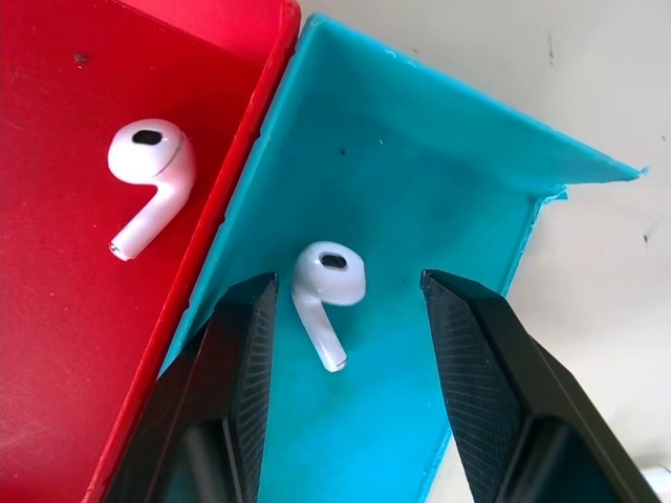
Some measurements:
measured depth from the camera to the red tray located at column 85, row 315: 111 mm.
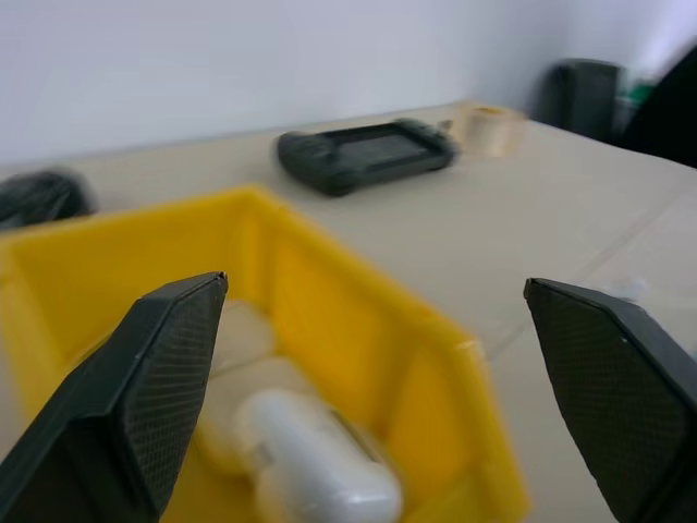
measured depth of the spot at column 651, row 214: 536 mm.
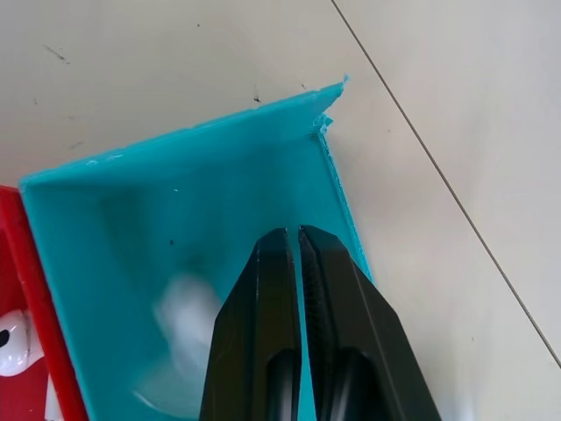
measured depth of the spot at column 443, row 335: 163 mm.
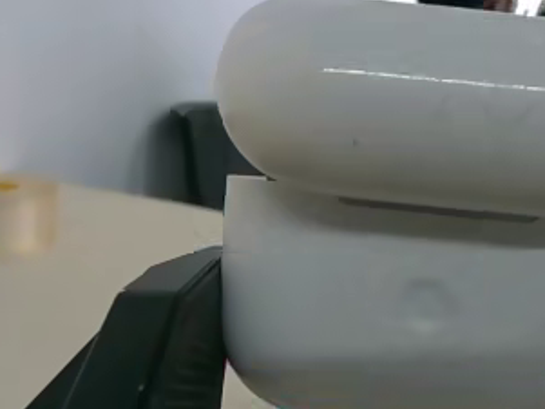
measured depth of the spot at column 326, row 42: 78 mm.
